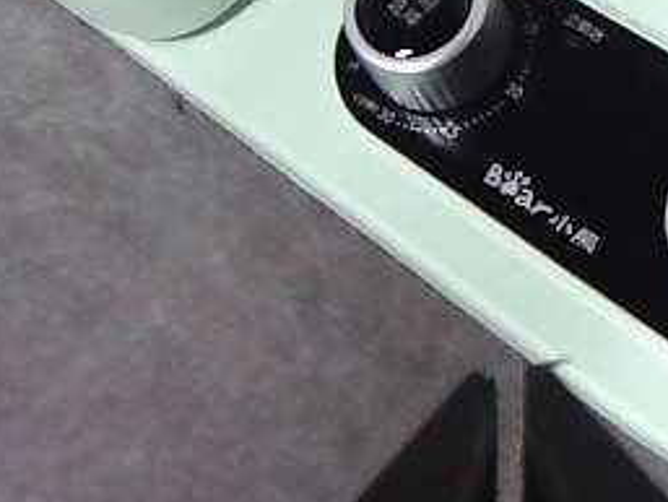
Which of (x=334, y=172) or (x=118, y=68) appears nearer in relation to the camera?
(x=334, y=172)

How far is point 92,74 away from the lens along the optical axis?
1.211ft

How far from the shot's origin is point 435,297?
30.5 cm

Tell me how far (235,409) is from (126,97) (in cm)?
10.5

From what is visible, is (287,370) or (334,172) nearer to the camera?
(334,172)

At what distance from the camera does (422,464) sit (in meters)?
0.10

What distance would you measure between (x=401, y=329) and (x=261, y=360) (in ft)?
0.13

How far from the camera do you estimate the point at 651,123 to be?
237 millimetres

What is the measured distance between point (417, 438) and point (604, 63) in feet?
0.52

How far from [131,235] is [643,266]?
0.17 meters

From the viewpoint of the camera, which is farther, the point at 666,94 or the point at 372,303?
the point at 372,303

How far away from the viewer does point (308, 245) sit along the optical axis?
1.062ft

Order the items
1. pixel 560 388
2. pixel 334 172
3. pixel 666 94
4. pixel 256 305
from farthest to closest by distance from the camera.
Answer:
pixel 256 305 → pixel 334 172 → pixel 666 94 → pixel 560 388

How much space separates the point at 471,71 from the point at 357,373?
0.10 metres

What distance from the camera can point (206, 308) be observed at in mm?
329

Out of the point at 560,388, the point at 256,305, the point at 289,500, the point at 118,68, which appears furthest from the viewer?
the point at 118,68

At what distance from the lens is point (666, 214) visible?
0.694 ft

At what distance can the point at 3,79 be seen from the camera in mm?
381

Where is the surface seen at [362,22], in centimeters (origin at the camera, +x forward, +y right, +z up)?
(24.9, 0.6, 4.9)

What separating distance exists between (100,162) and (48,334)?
5.1cm

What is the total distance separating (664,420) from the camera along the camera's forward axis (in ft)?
0.72

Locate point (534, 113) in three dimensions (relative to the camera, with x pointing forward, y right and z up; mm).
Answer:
(247, 43, 29)

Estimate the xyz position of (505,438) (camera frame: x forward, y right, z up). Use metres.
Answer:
(0.287, 0.041, -0.045)
